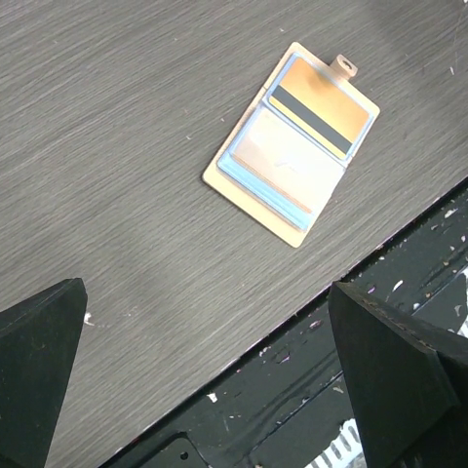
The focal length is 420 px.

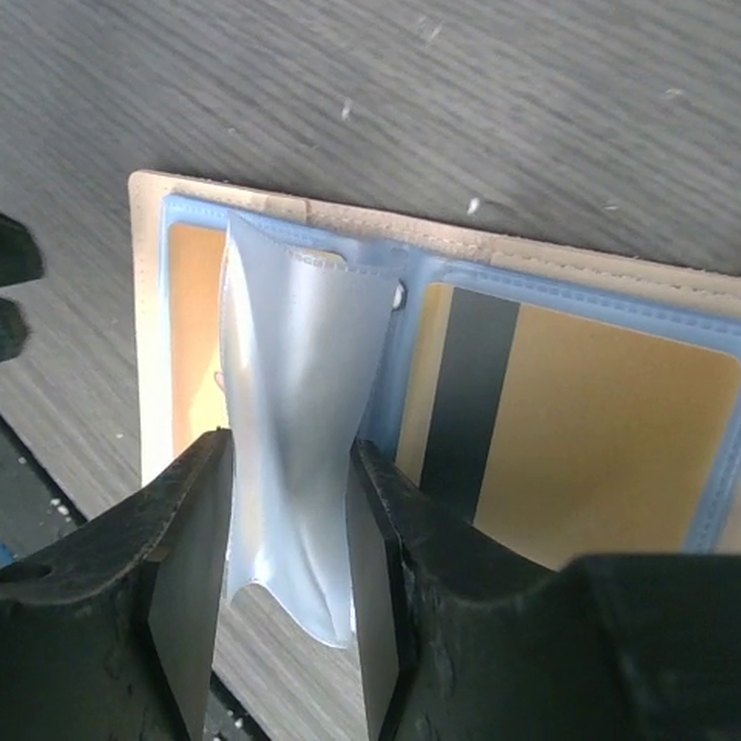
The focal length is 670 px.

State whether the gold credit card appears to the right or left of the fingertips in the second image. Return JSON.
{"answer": "right"}
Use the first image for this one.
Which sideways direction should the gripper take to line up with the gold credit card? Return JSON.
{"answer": "right"}
